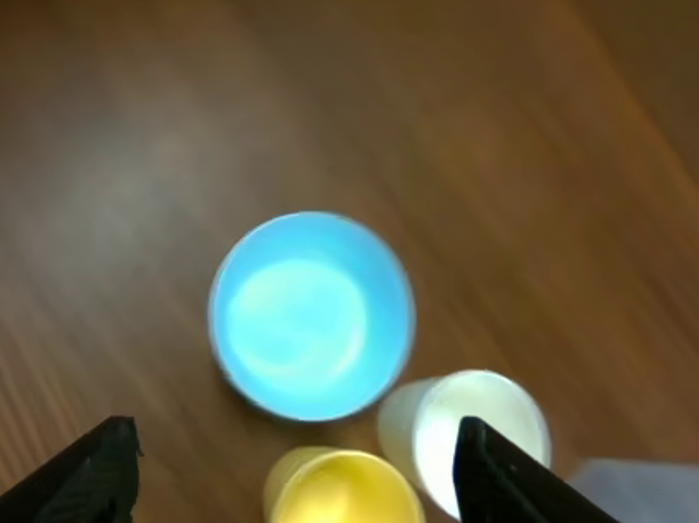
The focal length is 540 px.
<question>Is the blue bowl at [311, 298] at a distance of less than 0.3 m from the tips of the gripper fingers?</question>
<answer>yes</answer>
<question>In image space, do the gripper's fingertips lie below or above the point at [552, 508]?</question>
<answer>above</answer>
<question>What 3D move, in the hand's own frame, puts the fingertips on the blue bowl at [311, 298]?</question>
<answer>right 0.007 m / down 0.111 m / forward 0.235 m</answer>
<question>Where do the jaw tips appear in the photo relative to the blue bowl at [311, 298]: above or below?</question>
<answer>below</answer>
